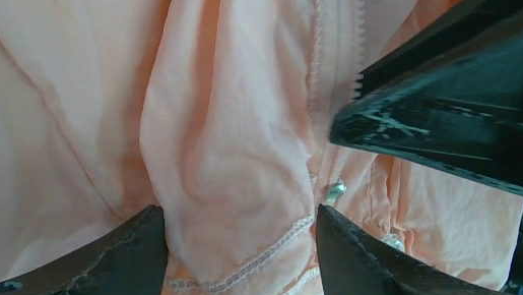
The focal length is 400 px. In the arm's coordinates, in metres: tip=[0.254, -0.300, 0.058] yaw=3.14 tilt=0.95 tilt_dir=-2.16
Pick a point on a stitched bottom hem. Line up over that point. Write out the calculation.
Stitched bottom hem: at (243, 270)
Where the gripper would land: (241, 214)
Offset right in the picture: about 0.000 m
Offset up in the picture: about -0.022 m
Picture right, in the arm's axes = (cos(yaw), sin(yaw)) = (cos(3.14), sin(3.14)) = (-1.000, 0.002)
Picture up, in the arm's axes = (-sin(yaw), cos(yaw)) = (-0.002, -1.000)
Move = offset right * picture right + offset up * picture up = 0.000 * (-1.000, 0.002) + (-0.022) * (-0.002, -1.000) = (0.000, 0.022) m
Target = tip + move = (0.254, -0.300) + (0.000, 0.022) = (0.254, -0.278) m
Distance to move = sqrt(0.000^2 + 0.022^2) = 0.022 m
Lined up to begin with (within 0.02 m)? 0.022 >= 0.02, so no
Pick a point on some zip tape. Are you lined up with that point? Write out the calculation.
Zip tape: at (337, 20)
Where the gripper would land: (241, 214)
Offset right in the picture: about 0.036 m
Offset up in the picture: about 0.072 m
Picture right, in the arm's axes = (cos(yaw), sin(yaw)) = (cos(3.14), sin(3.14)) = (-1.000, 0.002)
Picture up, in the arm's axes = (-sin(yaw), cos(yaw)) = (-0.002, -1.000)
Move = offset right * picture right + offset up * picture up = 0.036 * (-1.000, 0.002) + 0.072 * (-0.002, -1.000) = (-0.036, -0.072) m
Target = tip + move = (0.254, -0.300) + (-0.036, -0.072) = (0.218, -0.372) m
Distance to move = sqrt((-0.036)^2 + (-0.072)^2) = 0.080 m
Lined up (within 0.02 m)? 0.080 >= 0.02, so no
